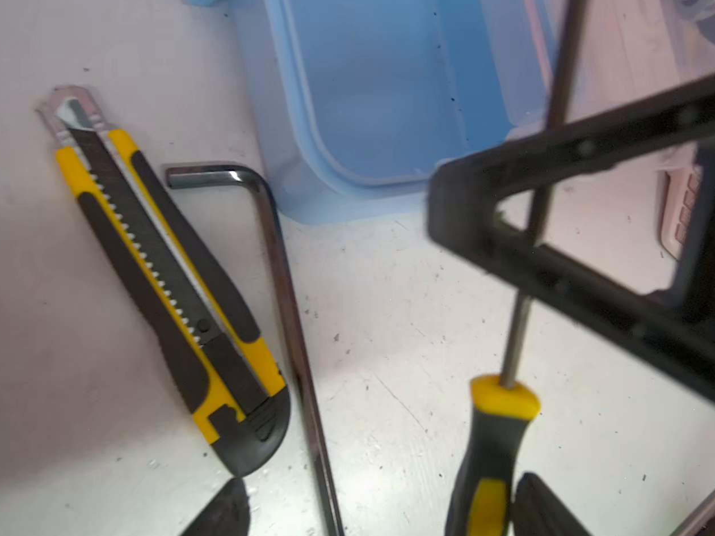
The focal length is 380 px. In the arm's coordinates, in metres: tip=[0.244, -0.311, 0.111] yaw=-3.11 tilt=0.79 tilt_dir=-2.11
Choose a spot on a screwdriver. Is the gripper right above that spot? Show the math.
Screwdriver: at (488, 492)
Going straight down, the gripper lands at: (282, 442)
Offset right in the image ≈ 0.027 m
Offset up in the image ≈ 0.001 m
Image right, in the arm's axes = (cos(yaw), sin(yaw)) = (cos(-3.11), sin(-3.11)) = (-1.000, -0.032)
Image up, in the arm's axes = (-sin(yaw), cos(yaw)) = (0.032, -1.000)
Move = offset right × image right + offset up × image up = 0.027 × (-1.000, -0.032) + 0.001 × (0.032, -1.000) = (-0.027, -0.002) m
New position = tip + move = (0.244, -0.311) + (-0.027, -0.002) = (0.217, -0.313) m
Length of the move = √((-0.027)² + (-0.002)²) = 0.027 m
Lined up (within 0.02 m)? 0.027 ≥ 0.02, so no
